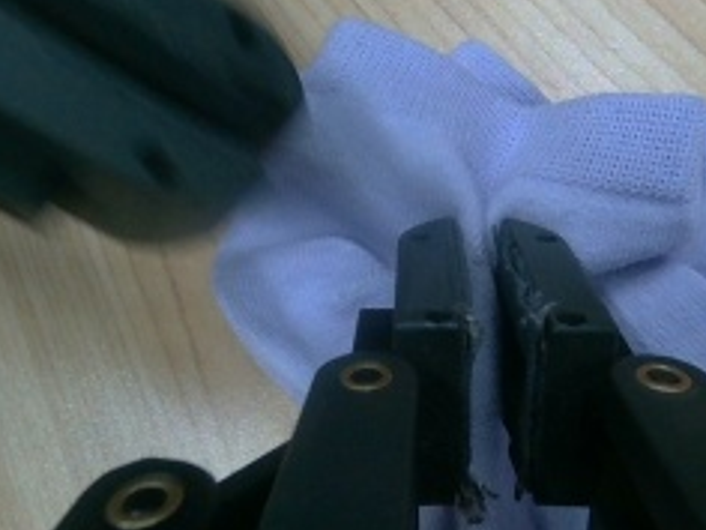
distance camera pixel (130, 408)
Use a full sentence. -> Pixel (130, 408) has a depth from the camera of 12.2cm.
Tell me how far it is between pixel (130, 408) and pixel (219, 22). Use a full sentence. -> A string stretched from pixel (130, 408) to pixel (219, 22) would measure 7.5cm.
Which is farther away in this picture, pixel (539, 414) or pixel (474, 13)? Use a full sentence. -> Between pixel (539, 414) and pixel (474, 13), the one lying at greater depth is pixel (474, 13).
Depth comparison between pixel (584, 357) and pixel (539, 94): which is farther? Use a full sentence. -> Comparing pixel (539, 94) and pixel (584, 357), the more distant object is pixel (539, 94).
